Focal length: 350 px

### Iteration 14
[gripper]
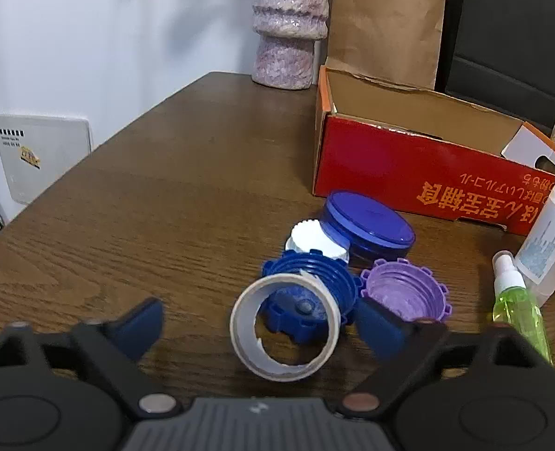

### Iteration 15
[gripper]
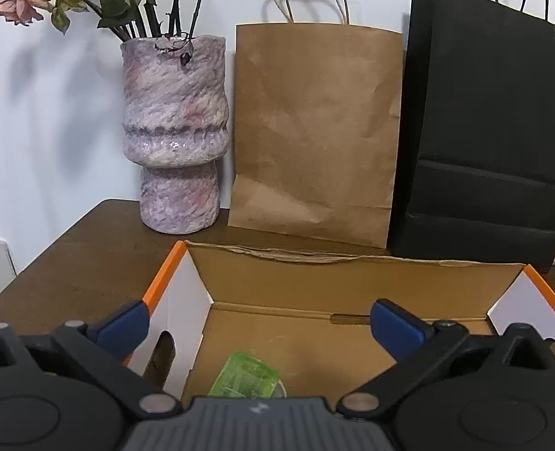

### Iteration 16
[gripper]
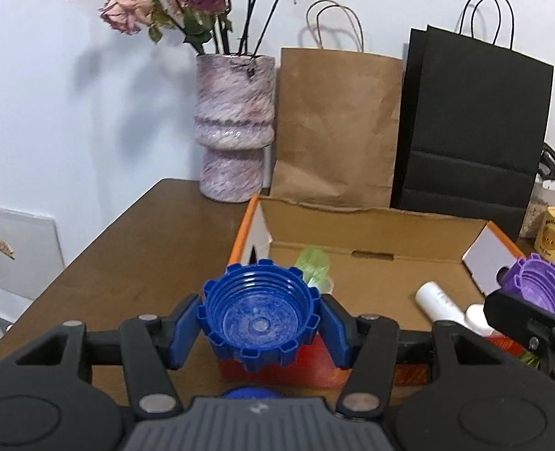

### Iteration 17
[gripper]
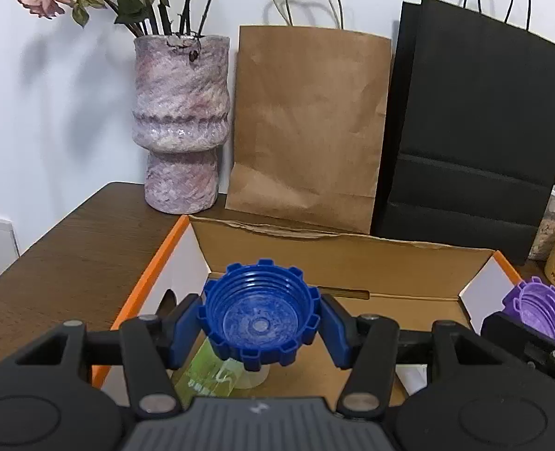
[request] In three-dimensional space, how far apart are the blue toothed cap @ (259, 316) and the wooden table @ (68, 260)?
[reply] 30.2 centimetres or so.
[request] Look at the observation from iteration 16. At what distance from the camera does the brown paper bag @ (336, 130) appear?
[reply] I'd say 54.3 centimetres.
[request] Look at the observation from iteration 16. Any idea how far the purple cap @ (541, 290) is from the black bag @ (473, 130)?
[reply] My estimate is 41.4 centimetres.
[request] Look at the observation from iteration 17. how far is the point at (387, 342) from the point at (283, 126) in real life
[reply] About 39.1 centimetres apart.
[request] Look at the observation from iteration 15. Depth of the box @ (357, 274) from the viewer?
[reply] Roughly 28.7 centimetres from the viewpoint.
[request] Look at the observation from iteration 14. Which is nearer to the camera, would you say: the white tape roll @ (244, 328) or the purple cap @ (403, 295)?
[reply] That's the white tape roll.
